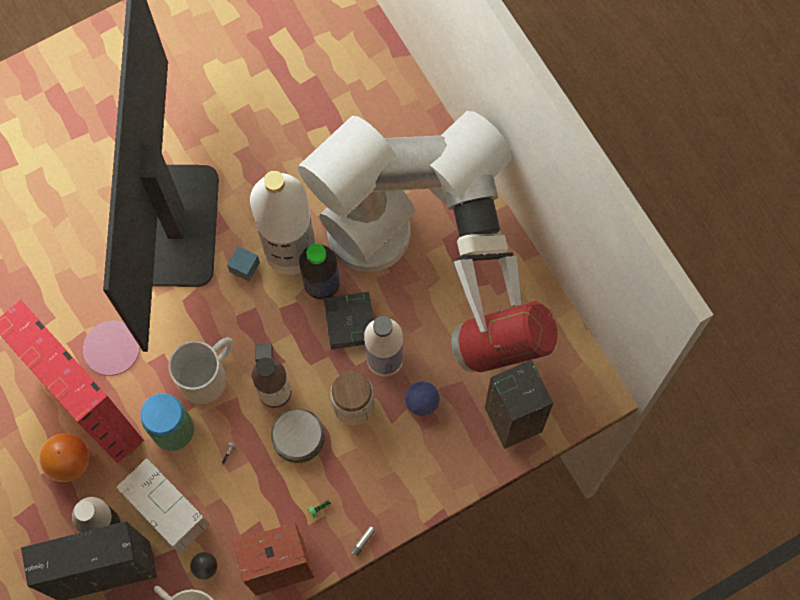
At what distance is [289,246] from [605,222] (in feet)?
1.782

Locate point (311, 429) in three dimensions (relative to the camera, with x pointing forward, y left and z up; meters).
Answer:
(2.346, 0.142, -0.208)

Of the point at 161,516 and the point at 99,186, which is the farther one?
the point at 99,186

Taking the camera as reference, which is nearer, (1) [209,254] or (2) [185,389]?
(2) [185,389]

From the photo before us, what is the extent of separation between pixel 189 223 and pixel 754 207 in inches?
57.65

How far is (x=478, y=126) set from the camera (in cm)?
228.0

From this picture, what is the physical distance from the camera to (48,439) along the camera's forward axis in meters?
2.327

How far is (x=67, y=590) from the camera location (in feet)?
7.285

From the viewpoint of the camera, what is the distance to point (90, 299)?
8.048 feet

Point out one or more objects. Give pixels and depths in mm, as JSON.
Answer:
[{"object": "bottle", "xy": [319, 271], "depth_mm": 2338}, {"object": "can", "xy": [297, 435], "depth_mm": 2343}]

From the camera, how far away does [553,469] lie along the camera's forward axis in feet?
10.409

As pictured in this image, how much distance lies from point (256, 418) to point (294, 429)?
7.9 cm

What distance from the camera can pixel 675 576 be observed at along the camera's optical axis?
10.172 feet

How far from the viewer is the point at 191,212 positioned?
2.489 metres

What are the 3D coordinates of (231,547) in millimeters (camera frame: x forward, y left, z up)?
(2324, 268, -394)

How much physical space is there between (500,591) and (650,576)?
1.052 ft

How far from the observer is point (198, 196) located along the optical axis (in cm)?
249.7

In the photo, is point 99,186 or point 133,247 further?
point 99,186
